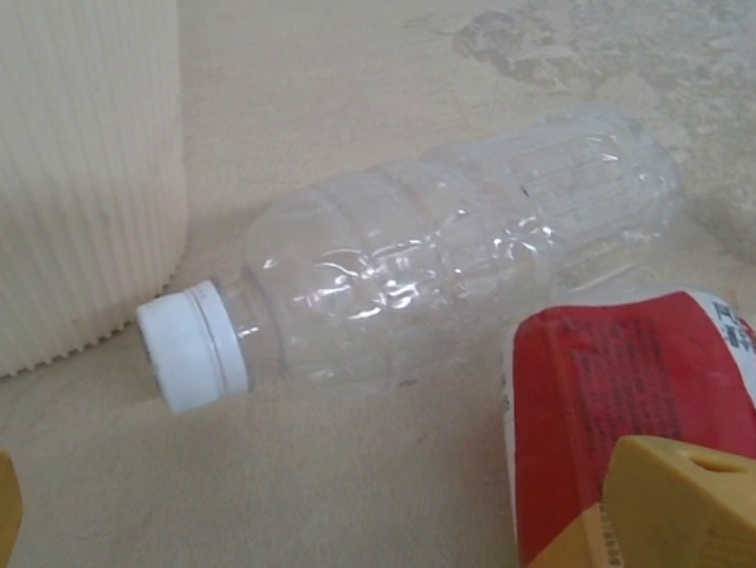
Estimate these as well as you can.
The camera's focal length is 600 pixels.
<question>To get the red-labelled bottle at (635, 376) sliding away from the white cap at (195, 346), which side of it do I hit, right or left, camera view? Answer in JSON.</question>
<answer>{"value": "left"}</answer>
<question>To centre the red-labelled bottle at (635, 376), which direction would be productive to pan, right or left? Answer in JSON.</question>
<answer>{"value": "right"}</answer>
